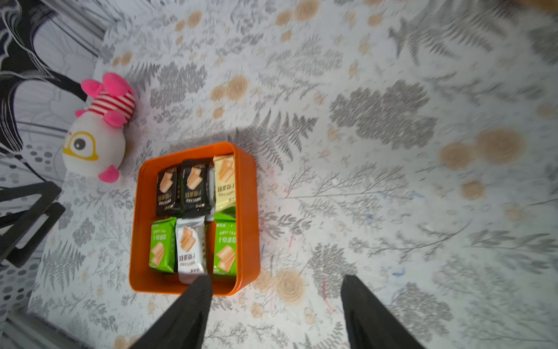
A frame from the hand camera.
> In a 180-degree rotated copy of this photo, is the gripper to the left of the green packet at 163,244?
yes
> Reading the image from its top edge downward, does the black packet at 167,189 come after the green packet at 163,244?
no
